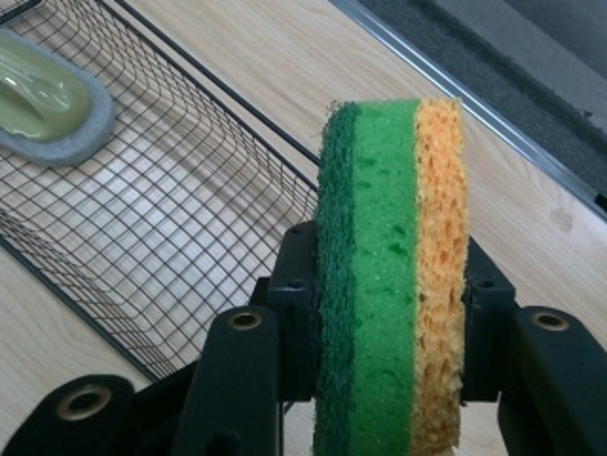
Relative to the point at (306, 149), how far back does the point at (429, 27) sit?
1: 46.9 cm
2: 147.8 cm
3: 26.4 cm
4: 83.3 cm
4
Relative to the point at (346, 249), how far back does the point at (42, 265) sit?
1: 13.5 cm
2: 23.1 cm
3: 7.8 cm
2
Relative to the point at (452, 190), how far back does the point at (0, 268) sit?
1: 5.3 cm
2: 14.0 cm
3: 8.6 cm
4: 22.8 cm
4
